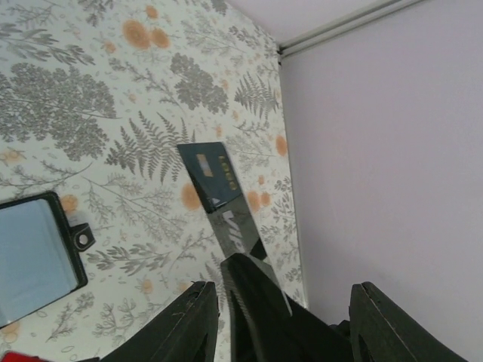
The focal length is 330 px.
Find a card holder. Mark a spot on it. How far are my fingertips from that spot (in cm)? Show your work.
Where the fingertips would meet: pixel (285, 298), depth: about 9.5 cm
Card holder: pixel (20, 246), depth: about 29.2 cm
Forward = object depth - fingertip depth = 29.2 - 9.5 = 19.7 cm
Right of the fingertips: about -23.6 cm
Down from the fingertips: about 2.6 cm
Straight-line distance = sqrt(forward^2 + right^2 + down^2) = sqrt(19.7^2 + (-23.6)^2 + 2.6^2) = 30.9 cm
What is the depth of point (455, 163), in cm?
62.9
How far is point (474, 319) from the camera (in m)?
0.60
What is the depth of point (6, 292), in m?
0.28
